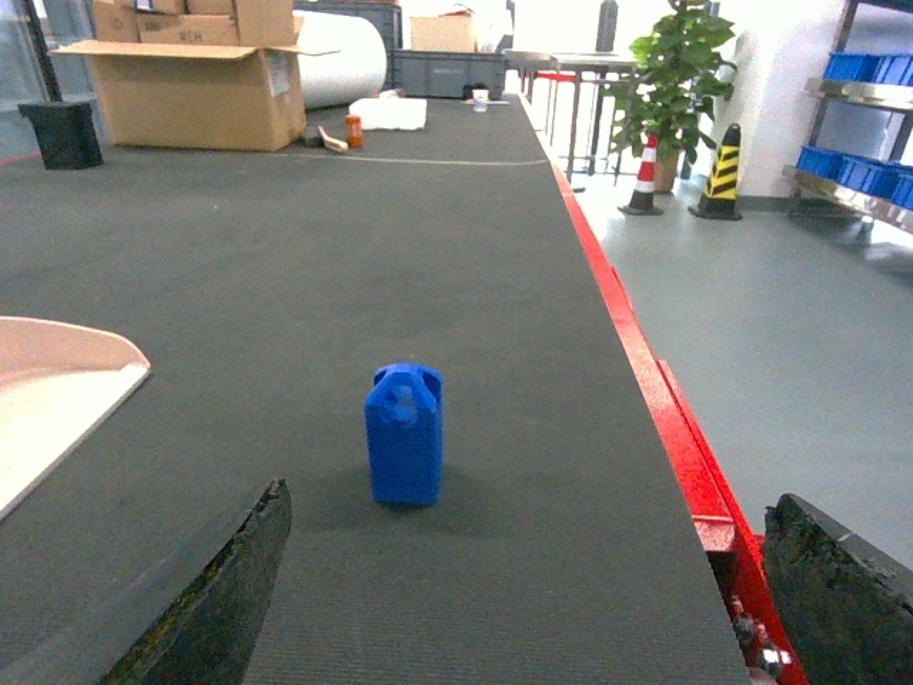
[INFO] lateral move to align with the red strip @ (671, 414): 165 mm right
[INFO] jaw tips to the red strip @ (671, 414) forward along the gripper's axis: 331 mm
